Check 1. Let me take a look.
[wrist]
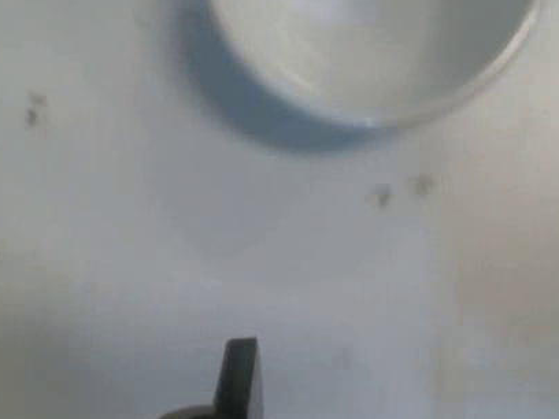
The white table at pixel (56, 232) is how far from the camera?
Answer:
It's 0.416 metres away.
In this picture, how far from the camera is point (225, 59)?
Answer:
0.416 metres, roughly.
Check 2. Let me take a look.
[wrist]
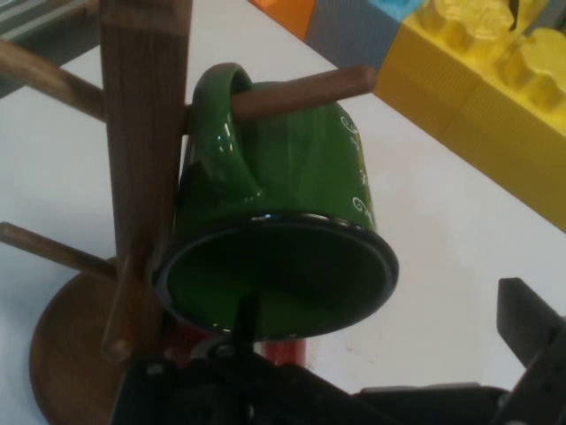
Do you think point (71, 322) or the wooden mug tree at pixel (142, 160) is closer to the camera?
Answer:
It's the wooden mug tree at pixel (142, 160).
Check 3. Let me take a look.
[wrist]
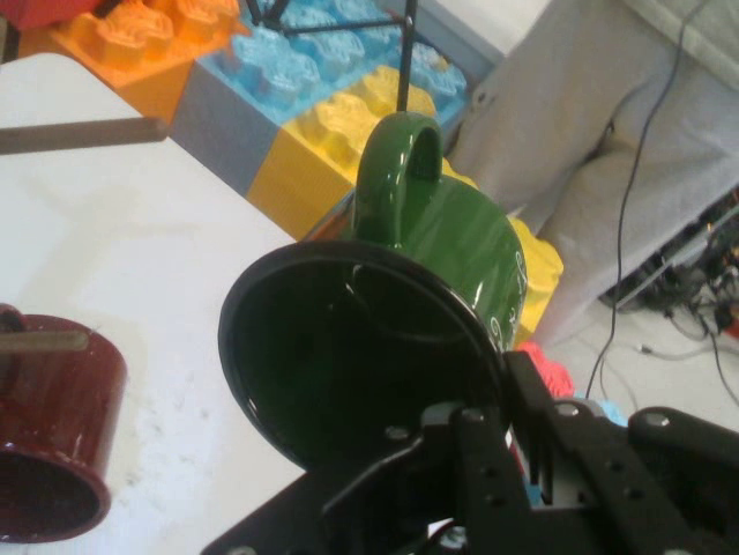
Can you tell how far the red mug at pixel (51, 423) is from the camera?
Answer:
Estimated at 0.362 metres.
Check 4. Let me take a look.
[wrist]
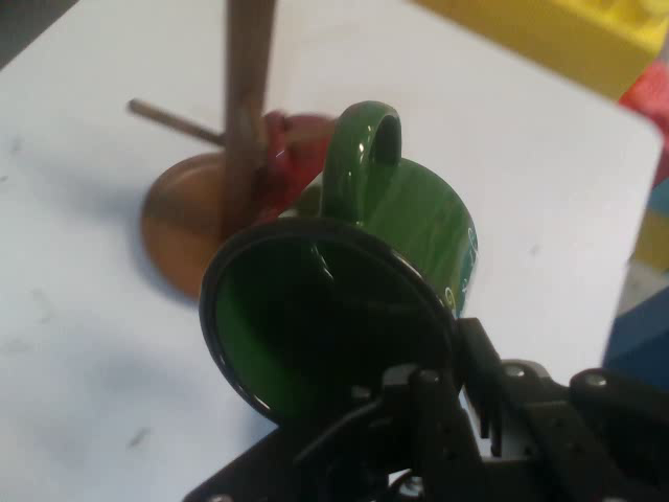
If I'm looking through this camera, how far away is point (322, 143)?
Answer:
0.463 metres.
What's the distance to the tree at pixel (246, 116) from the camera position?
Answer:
Roughly 0.384 metres from the viewpoint.
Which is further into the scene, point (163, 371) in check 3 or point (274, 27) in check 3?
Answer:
point (274, 27) in check 3
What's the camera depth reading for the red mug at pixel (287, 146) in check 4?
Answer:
Close to 0.455 metres.
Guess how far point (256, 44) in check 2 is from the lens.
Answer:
Estimated at 0.600 metres.
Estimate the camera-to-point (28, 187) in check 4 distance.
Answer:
I'd say 0.528 metres.
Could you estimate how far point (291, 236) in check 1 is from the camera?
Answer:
It's about 0.415 metres away.
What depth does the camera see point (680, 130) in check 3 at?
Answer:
About 0.962 metres.
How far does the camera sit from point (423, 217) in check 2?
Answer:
It's 0.528 metres away.
